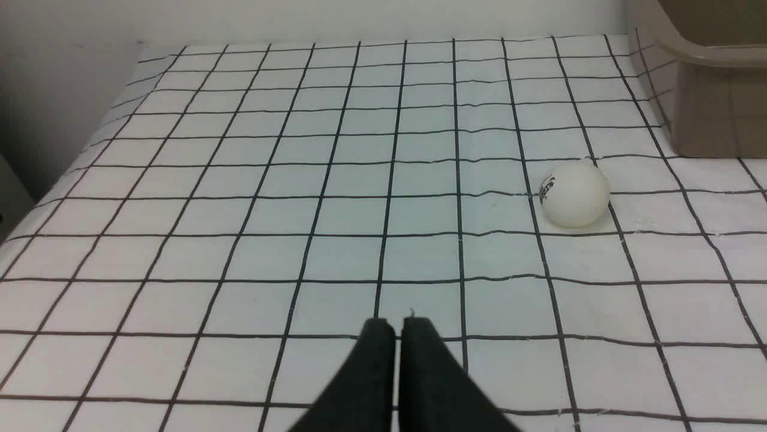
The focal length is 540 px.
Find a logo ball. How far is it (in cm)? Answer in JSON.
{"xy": [574, 195], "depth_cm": 31.5}
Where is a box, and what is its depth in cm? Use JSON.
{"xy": [713, 102], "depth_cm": 33.6}
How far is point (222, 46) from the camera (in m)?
0.547
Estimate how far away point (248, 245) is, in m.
0.342
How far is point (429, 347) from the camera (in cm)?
9.9
